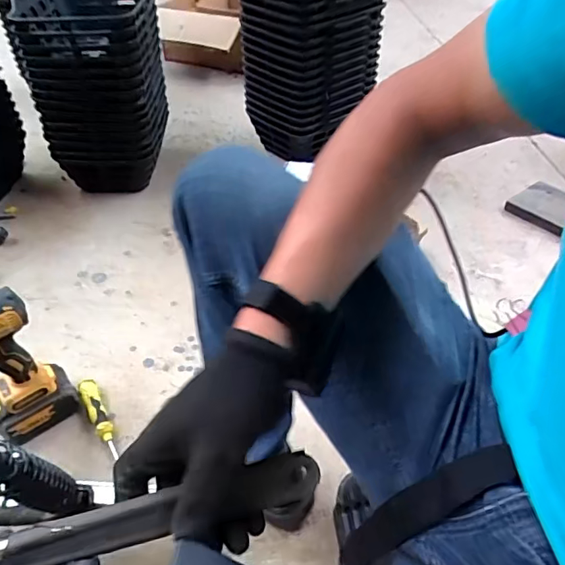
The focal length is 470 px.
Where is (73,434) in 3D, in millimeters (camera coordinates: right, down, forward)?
(-345, 250, 767)

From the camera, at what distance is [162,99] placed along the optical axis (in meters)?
1.292

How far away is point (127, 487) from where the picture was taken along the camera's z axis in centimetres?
31.5

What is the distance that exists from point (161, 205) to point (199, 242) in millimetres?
827

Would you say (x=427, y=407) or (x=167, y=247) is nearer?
(x=427, y=407)

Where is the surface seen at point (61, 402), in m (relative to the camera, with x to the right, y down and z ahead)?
(-0.357, 0.193, 0.752)

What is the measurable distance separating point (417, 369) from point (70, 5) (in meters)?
1.342

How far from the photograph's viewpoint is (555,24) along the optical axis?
254 millimetres

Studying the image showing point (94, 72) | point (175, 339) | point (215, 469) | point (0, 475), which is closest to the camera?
point (215, 469)

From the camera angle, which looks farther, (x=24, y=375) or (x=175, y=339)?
(x=175, y=339)

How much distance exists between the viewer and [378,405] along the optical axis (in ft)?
1.353

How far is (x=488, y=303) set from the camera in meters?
0.993

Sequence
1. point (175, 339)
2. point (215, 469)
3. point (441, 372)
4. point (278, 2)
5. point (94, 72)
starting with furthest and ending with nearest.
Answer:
point (278, 2) → point (94, 72) → point (175, 339) → point (441, 372) → point (215, 469)

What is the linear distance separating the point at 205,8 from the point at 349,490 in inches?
76.01

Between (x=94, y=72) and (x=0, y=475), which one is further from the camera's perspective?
(x=94, y=72)

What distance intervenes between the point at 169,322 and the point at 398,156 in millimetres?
696

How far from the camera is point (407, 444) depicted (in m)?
0.394

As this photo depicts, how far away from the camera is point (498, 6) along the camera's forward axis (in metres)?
0.292

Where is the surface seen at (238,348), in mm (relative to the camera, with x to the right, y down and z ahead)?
(-29, 43, 305)

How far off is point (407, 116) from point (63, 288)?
879mm

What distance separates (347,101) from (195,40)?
886mm

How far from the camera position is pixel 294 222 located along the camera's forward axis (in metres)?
0.347

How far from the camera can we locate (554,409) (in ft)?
0.866
